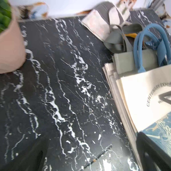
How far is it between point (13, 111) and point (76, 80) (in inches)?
6.81

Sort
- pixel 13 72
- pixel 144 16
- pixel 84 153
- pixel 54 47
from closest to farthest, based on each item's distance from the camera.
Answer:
pixel 84 153
pixel 13 72
pixel 54 47
pixel 144 16

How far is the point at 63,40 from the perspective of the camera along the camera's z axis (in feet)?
1.108

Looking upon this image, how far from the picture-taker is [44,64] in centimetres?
29.9

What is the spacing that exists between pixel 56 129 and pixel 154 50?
1.404 ft

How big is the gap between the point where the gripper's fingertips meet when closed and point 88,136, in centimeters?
19.2

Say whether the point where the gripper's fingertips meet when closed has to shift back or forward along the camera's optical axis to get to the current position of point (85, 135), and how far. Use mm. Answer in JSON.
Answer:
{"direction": "forward", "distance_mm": 171}

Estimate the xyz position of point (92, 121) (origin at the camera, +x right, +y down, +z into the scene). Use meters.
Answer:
(0.023, 0.098, 0.282)

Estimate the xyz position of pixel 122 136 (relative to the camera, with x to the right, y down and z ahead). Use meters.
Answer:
(0.115, 0.146, 0.287)

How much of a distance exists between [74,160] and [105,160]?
0.277 feet

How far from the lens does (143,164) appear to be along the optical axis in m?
0.080

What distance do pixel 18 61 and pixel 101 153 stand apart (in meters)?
0.314

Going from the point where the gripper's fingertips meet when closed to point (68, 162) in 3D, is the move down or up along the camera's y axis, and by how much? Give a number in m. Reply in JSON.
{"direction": "down", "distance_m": 0.129}

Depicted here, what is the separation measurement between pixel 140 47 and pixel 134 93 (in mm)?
140

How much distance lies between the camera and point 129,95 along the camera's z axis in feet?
0.901

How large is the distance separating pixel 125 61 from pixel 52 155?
315 millimetres

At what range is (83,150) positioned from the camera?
0.842ft

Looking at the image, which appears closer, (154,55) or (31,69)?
(31,69)

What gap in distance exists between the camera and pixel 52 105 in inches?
10.69

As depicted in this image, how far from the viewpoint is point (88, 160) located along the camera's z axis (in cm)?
25.2

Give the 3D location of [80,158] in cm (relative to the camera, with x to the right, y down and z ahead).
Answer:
(-1.2, 17.4, 25.0)

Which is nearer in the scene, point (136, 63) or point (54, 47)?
point (136, 63)

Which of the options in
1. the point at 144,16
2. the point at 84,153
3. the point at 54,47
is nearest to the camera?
the point at 84,153

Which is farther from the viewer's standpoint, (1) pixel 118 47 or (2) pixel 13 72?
(1) pixel 118 47

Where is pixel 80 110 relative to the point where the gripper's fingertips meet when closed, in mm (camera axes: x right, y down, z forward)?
(-21, 20, 187)

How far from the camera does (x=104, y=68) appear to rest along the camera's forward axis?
335mm

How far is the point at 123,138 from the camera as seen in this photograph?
0.285 metres
